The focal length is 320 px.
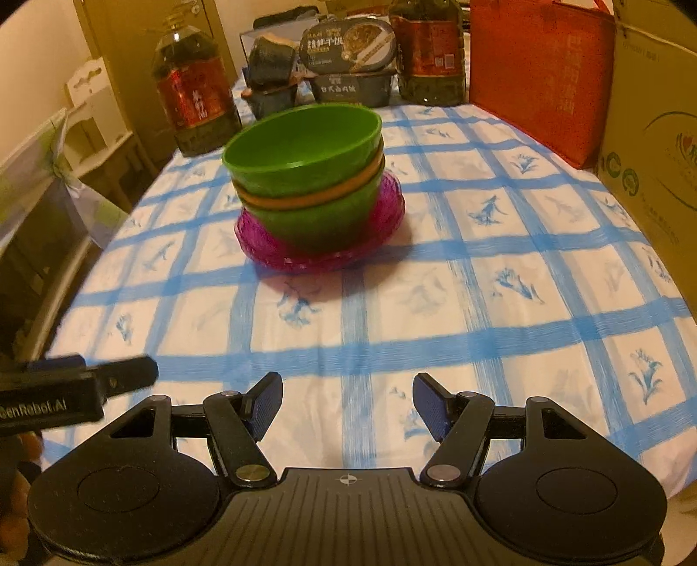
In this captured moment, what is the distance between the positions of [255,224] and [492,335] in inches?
10.84

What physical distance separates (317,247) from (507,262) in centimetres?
19.4

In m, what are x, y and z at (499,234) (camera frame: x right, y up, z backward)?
(0.170, 0.074, -0.332)

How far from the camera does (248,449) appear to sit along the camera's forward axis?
65mm

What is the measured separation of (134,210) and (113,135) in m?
1.24

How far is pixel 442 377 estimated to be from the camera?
0.25 m

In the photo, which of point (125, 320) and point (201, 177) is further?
point (201, 177)

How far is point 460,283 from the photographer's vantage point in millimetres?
299

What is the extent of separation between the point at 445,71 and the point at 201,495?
28.88 inches

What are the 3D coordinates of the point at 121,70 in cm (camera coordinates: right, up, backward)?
(-122.7, 124.8, -109.5)

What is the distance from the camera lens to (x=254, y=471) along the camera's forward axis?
0.186 ft

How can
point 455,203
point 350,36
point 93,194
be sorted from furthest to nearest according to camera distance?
point 93,194 > point 350,36 > point 455,203

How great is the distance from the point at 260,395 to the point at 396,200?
27.1 cm

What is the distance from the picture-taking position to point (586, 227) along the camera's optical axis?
318 millimetres

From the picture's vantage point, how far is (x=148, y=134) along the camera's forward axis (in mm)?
1727

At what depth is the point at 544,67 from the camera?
35.3 centimetres

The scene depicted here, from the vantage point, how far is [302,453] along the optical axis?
0.22 m

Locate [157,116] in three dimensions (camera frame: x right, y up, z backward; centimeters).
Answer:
(-127.7, 123.2, -164.5)

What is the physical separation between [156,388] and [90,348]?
0.14m

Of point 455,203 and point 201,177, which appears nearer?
point 455,203

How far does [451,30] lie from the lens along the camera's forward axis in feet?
1.50

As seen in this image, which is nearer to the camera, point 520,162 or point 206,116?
point 520,162

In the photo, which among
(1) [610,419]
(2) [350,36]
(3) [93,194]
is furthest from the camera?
(3) [93,194]
